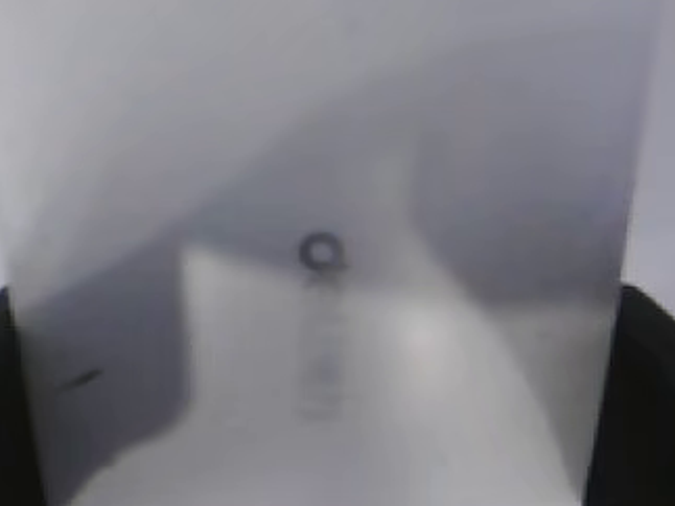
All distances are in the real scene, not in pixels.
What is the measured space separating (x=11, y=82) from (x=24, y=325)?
26mm

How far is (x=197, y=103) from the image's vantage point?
0.290 feet

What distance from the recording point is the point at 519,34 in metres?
0.087

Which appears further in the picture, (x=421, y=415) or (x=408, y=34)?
(x=421, y=415)

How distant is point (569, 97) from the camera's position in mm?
90

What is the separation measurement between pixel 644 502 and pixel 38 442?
60 mm

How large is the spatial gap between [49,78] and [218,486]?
0.157ft

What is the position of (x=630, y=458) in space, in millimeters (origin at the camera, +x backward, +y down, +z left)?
(-105, 20, -29)

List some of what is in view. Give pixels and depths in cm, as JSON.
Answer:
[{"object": "eraser", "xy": [310, 147], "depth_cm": 9.1}]

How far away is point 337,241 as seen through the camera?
96 millimetres

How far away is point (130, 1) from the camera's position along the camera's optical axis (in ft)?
0.275

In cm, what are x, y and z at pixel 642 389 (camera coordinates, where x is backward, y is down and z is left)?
(-10.0, 1.3, -2.9)

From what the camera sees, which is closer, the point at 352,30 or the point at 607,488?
the point at 352,30

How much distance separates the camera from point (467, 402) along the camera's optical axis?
0.107m

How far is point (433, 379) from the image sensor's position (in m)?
0.105

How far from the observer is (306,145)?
9.1cm
